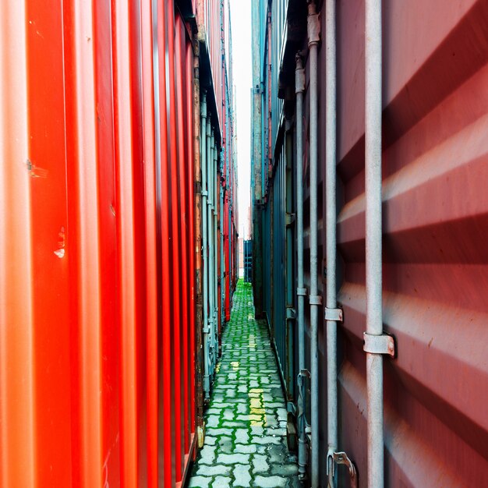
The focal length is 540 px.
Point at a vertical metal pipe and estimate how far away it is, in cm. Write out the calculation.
Pixel: (301, 284)
Endpoints: (298, 54), (301, 475)
Size in the image = √((301 − 298)² + (475 − 54)²) = 421 px
True size ≈ 213.9 cm
Depth = focal length × true size ÷ size in the image = 540 × 213.9 ÷ 421 = 274.4 cm
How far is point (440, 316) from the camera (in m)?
1.506
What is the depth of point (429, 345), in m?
1.516
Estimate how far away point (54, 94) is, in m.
1.547
